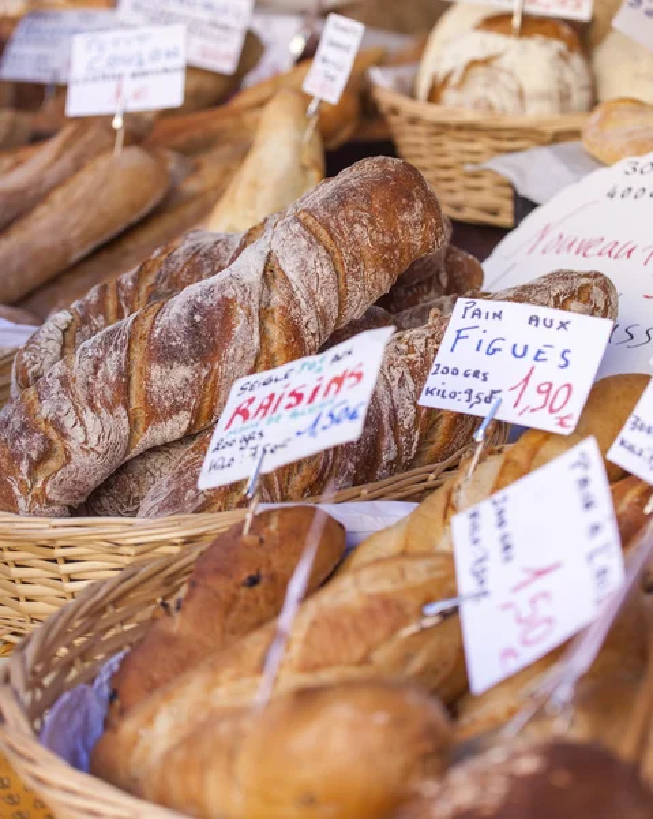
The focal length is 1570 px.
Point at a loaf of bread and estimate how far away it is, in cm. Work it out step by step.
Location: (385, 422)
Endpoints: (143, 516), (614, 291)
Size in the image = sqrt((614 - 143)**2 + (516 - 291)**2) = 522 px
Real size ~ 31.4 cm
Distance from the camera = focal length * real size / size in the image = 1570 * 31.4 / 522 = 94.4 cm
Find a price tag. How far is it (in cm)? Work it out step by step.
Location: (536, 564)
Endpoints: (473, 692), (596, 444)
Size in the image = sqrt((596 - 473)**2 + (692 - 444)**2) = 277 px
Real size ~ 12.9 cm
Distance from the camera = focal length * real size / size in the image = 1570 * 12.9 / 277 = 73.1 cm
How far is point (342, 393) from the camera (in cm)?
78.8
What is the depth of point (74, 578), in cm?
90.3
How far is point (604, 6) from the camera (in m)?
1.334
